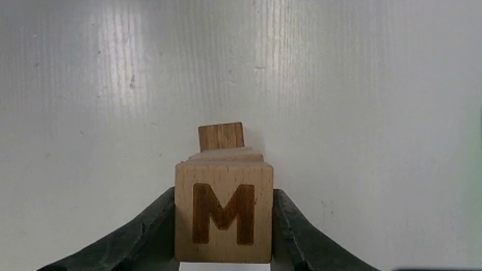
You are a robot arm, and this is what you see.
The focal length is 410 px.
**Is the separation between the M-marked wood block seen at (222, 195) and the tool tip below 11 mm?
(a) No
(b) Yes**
a

